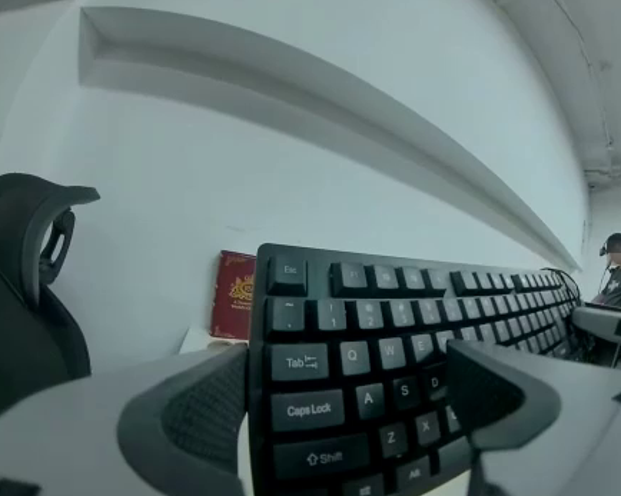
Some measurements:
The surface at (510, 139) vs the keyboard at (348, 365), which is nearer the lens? Going with the keyboard at (348, 365).
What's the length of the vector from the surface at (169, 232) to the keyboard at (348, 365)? 567 millimeters or so.
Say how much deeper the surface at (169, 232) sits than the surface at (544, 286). Depth difference is 390 millimeters.
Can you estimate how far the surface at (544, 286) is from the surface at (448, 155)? They're about 717 millimeters apart.
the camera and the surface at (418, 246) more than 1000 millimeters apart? no
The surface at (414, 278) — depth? The camera is 110 millimeters from the surface at (414, 278).
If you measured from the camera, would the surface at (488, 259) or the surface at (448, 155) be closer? The surface at (448, 155) is closest.
